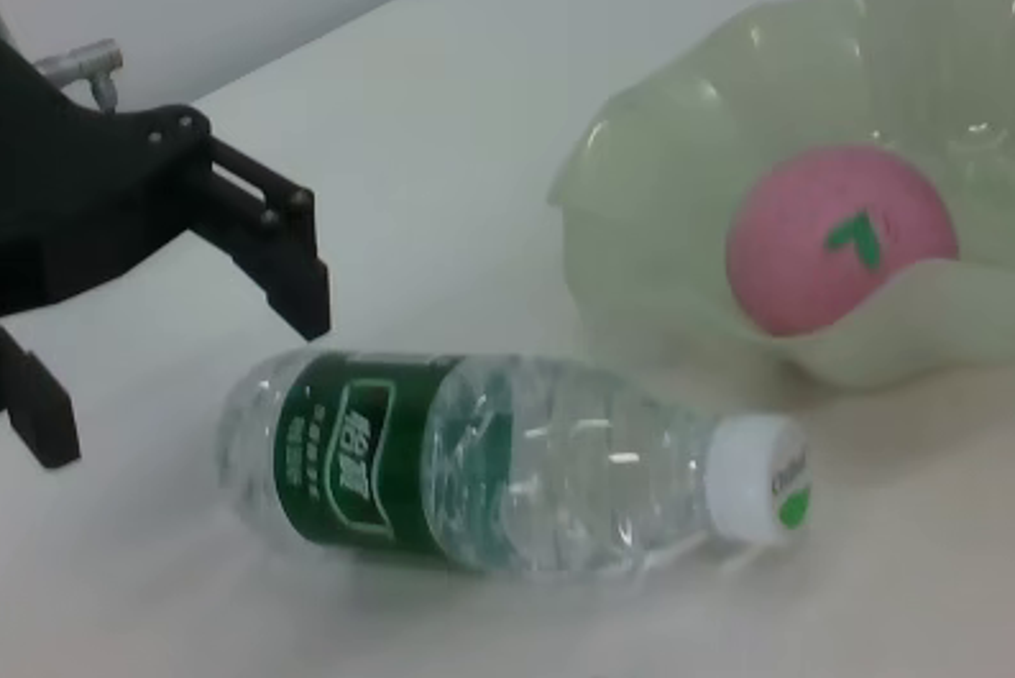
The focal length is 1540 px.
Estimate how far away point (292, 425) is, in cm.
45.3
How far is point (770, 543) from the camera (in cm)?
39.2
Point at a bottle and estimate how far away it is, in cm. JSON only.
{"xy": [487, 464], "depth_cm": 41.7}
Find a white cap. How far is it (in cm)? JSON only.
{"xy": [755, 451], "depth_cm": 38.9}
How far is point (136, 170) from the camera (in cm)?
37.7
